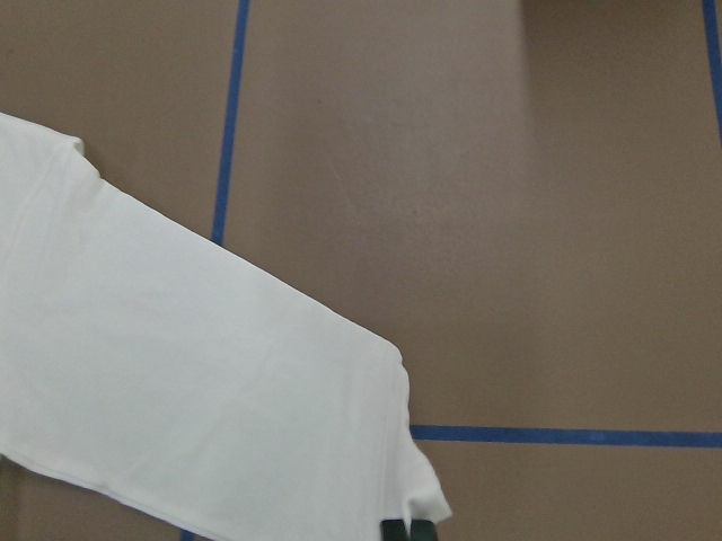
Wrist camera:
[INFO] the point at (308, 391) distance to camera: 38.2 cm
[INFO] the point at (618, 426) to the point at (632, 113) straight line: 25.3 cm
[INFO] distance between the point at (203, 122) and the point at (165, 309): 16.7 cm
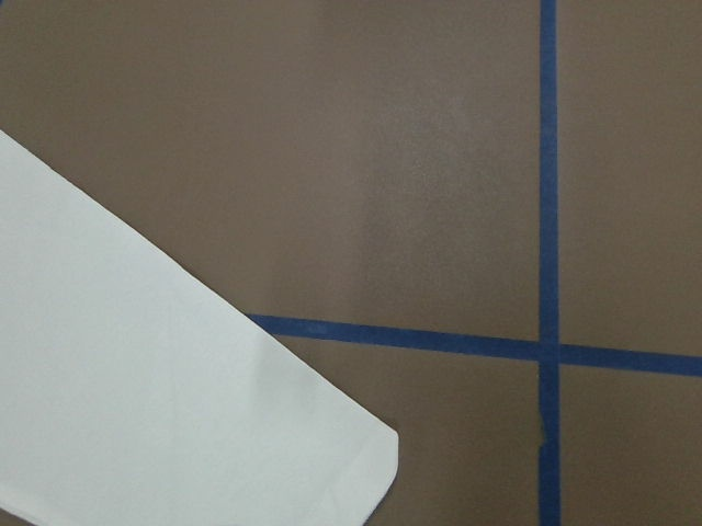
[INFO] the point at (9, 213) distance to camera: 30.9 cm
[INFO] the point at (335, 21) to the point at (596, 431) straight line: 29.2 cm
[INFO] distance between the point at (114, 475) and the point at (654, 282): 29.4 cm
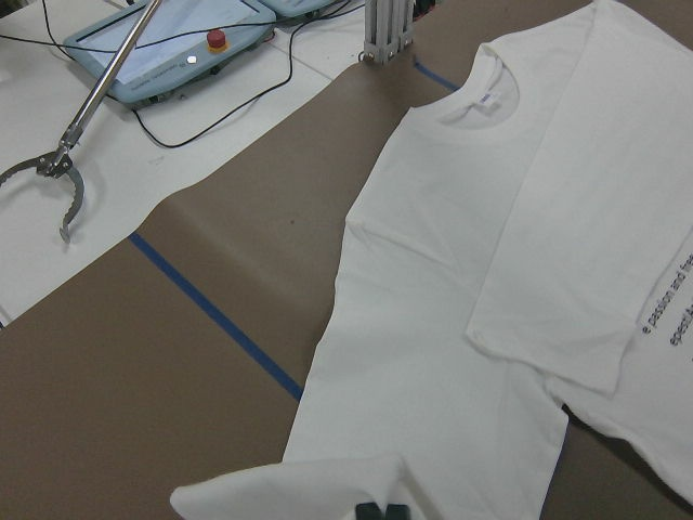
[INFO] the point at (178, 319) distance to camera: 46.6 cm
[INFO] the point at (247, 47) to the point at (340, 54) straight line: 15.4 cm
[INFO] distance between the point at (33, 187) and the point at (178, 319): 39.5 cm
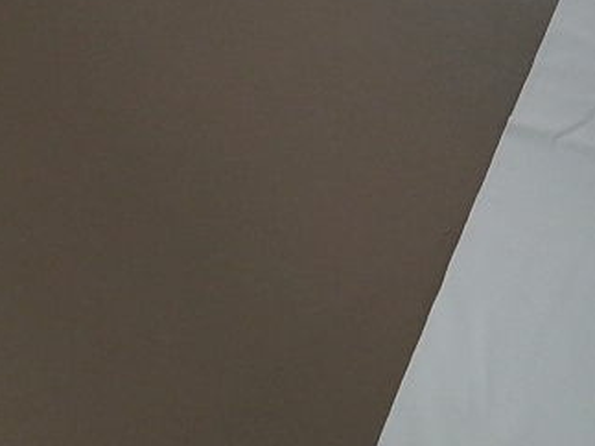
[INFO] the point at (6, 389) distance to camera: 43.8 cm
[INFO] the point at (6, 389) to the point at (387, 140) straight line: 23.0 cm
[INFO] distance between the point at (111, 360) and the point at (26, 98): 16.6 cm
